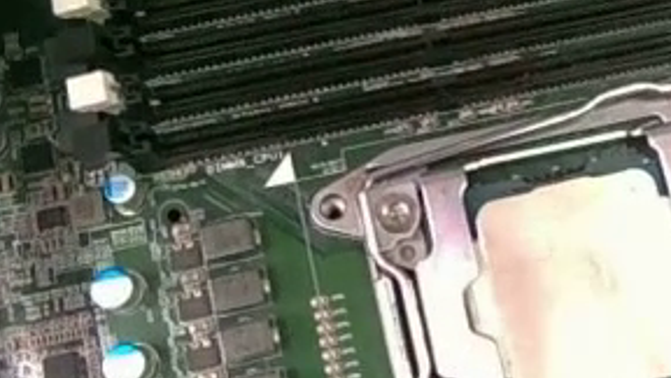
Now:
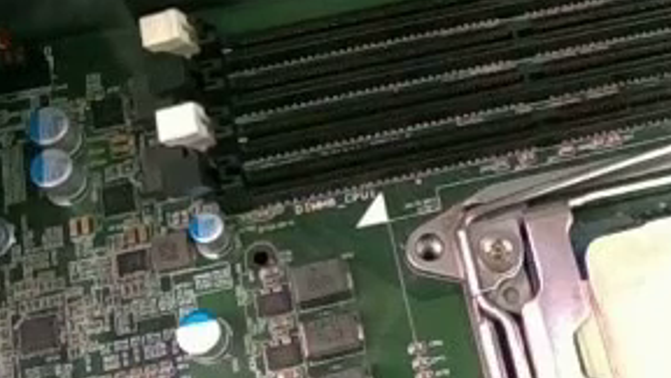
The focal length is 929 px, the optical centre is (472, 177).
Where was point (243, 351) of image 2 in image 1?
[157, 302]
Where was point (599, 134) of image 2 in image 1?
[499, 99]
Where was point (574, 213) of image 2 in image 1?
[469, 177]
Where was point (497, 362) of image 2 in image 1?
[392, 316]
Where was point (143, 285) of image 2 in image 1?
[62, 240]
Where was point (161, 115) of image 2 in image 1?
[72, 83]
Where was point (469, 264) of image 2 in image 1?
[368, 225]
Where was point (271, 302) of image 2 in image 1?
[183, 257]
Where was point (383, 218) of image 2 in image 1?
[290, 178]
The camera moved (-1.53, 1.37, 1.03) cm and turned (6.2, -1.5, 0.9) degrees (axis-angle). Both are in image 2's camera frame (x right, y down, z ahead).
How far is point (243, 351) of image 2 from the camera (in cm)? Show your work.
In image 1: (157, 302)
Lens distortion: small
Corrected for the turn = (157, 302) rotated by (-6.2, 1.5, -0.9) degrees = (180, 410)
Shift in x = 180 - 243 = -63 px
Pixels from centre = 180 - 472 = -292 px
Depth = (focal length × move right - pixels from centre × move ahead) / shift = (929 × (-1.53) - (-292) × 1.03) / (-63) = (-1421.37 - (-300.76)) / (-63) = -1120.61 / (-63) = 17.8 cm
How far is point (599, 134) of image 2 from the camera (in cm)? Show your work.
In image 1: (499, 99)
Lens distortion: small
Corrected for the turn = (499, 99) rotated by (-6.2, 1.5, -0.9) degrees = (523, 199)
Shift in x = 523 - 599 = -76 px
Pixels from centre = 523 - 472 = 51 px
Depth = (focal length × move right - pixels from centre × move ahead) / shift = (929 × (-1.53) - 51 × 1.03) / (-76) = (-1421.37 - 52.53) / (-76) = -1473.9 / (-76) = 19.4 cm
